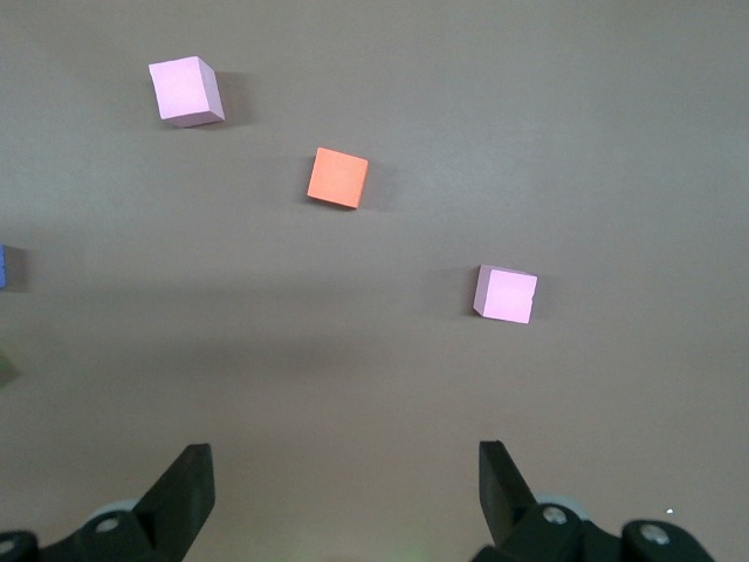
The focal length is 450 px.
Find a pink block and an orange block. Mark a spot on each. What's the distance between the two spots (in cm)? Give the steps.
Pink block: at (185, 87), depth ≈ 53.0 cm
Orange block: at (339, 172), depth ≈ 54.8 cm
Difference in the image plane ≈ 20.6 cm
Depth difference = 54.8 - 53.0 = 1.8 cm
Total distance = sqrt(difference in the image plane^2 + depth difference^2) = sqrt(20.6^2 + 1.8^2) = 20.7 cm
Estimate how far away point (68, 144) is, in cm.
59.4
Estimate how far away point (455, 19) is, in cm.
58.1
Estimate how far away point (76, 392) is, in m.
0.641
